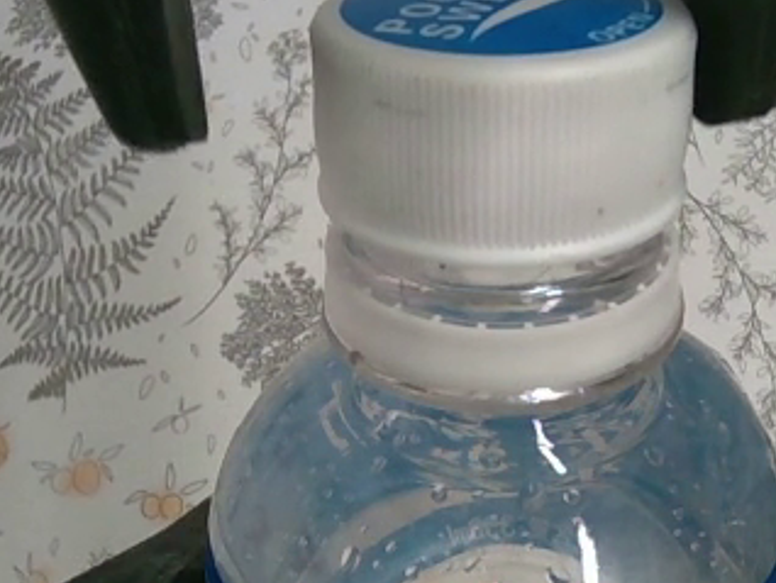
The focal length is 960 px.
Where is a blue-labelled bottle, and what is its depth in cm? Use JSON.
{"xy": [506, 579], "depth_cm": 7.9}
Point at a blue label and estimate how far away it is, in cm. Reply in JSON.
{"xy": [479, 8], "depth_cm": 7.1}
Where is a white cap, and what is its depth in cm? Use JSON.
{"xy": [506, 103], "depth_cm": 6.3}
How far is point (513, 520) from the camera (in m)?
0.080
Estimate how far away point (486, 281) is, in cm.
7.1
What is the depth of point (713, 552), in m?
0.085
